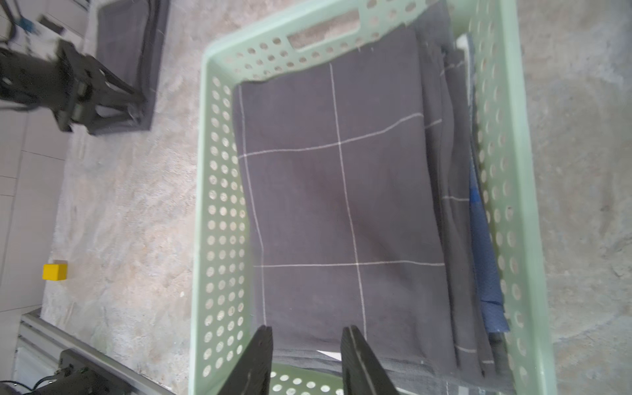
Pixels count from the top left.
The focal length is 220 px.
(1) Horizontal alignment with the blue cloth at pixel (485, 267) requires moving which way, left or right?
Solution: right
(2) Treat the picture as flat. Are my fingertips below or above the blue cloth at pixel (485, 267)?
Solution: below
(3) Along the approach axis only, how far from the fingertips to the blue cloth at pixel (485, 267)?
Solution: roughly 53 mm
